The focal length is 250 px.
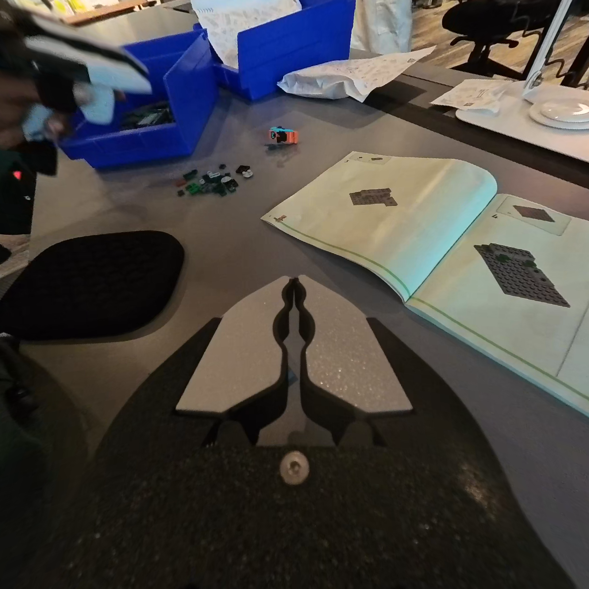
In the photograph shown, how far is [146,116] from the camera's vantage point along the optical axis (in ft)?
1.633

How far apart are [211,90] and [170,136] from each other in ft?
0.717

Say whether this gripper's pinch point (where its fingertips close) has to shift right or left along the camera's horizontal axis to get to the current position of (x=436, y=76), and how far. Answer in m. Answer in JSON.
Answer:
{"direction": "right", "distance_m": 0.262}

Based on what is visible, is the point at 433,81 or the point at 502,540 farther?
the point at 433,81

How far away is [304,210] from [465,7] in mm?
2272

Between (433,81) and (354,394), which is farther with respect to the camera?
(433,81)

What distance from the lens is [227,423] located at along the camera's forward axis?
6.1cm

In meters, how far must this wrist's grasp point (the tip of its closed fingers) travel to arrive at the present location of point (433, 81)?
0.547

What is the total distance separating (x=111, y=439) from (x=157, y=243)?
0.259m

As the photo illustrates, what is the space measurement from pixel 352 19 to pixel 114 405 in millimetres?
779

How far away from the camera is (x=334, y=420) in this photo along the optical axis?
0.070 metres

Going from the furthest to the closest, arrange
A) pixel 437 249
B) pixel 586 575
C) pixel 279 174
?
pixel 279 174
pixel 437 249
pixel 586 575

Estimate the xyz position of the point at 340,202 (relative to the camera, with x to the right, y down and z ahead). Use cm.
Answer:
(5.3, -10.5, 28.3)

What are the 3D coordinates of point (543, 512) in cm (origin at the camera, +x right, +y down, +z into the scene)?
(13.0, 11.4, 13.0)

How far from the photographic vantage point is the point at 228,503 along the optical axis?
4.5 centimetres

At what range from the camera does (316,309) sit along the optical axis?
10.0cm

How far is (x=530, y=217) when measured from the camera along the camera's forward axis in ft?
0.775

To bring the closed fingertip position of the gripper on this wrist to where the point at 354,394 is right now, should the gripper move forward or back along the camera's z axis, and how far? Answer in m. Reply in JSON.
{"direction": "back", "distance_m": 0.076}

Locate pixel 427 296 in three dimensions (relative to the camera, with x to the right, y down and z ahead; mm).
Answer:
(110, 2, 205)

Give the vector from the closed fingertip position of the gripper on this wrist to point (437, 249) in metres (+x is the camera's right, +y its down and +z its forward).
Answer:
(0.127, -0.031, 0.076)

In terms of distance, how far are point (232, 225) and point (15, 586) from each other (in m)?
0.308

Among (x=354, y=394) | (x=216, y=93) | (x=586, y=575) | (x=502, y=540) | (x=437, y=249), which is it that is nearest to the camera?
(x=502, y=540)

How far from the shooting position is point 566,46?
2124 mm

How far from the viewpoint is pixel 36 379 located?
0.711 feet

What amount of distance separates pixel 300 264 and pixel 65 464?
238 mm

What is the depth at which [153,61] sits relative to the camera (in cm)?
51.6

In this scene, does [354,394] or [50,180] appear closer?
[354,394]
